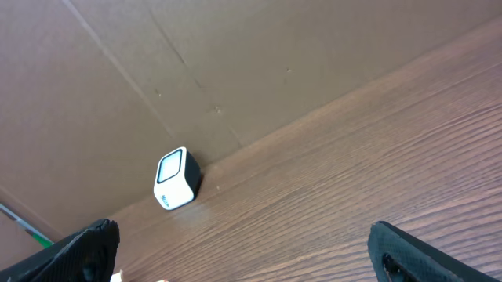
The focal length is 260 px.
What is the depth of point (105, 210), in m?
0.828
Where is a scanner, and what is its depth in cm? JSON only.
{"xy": [176, 179], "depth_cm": 55.9}
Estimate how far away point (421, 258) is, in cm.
7.0
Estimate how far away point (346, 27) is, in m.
0.521
